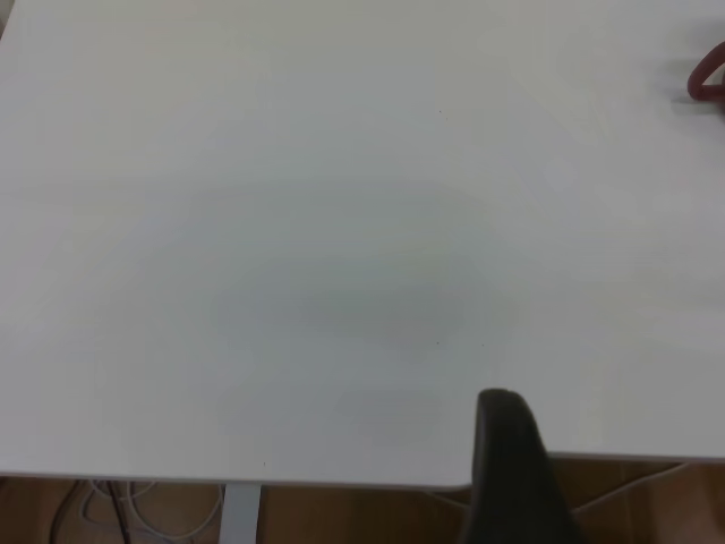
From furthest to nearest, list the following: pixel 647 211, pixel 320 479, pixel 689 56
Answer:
pixel 689 56, pixel 647 211, pixel 320 479

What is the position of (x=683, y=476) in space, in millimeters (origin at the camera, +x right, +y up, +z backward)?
(569, -356, -1272)

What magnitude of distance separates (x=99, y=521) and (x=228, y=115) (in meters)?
1.04

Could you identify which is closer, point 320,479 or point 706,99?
point 320,479

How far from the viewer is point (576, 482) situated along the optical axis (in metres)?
1.27

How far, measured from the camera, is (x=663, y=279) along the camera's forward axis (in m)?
0.51

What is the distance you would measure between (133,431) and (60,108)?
0.29m

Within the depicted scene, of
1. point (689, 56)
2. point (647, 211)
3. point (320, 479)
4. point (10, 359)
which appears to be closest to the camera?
point (320, 479)

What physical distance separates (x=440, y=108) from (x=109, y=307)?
30.6cm

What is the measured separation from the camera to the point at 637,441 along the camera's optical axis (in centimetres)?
46.4

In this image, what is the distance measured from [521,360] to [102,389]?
29.1cm

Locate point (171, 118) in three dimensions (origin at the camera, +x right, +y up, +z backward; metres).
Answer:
(-0.164, 0.134, -0.578)

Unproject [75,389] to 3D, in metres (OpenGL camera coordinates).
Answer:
(-0.203, -0.075, -0.481)

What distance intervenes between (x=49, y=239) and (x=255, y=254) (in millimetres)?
156

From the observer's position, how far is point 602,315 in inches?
19.78

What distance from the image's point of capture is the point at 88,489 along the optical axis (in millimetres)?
1364

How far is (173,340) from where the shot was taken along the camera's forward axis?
1.627ft

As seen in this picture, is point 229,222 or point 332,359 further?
point 229,222

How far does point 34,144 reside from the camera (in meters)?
0.57

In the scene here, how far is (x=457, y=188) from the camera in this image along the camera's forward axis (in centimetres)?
54.9

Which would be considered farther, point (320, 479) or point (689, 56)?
point (689, 56)

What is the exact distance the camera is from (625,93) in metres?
0.59

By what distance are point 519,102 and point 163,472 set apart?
15.70 inches
